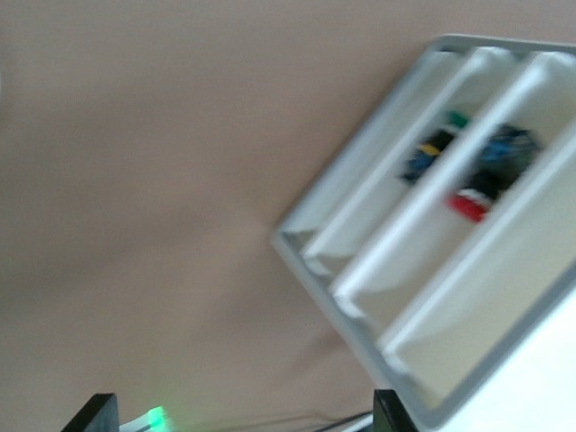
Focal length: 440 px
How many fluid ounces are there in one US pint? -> There are 16 US fluid ounces in one US pint.
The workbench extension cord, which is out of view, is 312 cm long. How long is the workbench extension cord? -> 312 cm
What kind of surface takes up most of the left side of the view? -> It is a plain, smooth tan or brownish surface.
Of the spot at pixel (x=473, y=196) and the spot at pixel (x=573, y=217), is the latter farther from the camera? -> nope
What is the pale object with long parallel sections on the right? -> It is a white and grey tray divided into long compartments.
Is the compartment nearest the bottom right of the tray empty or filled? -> It looks empty
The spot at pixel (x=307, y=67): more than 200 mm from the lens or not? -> yep
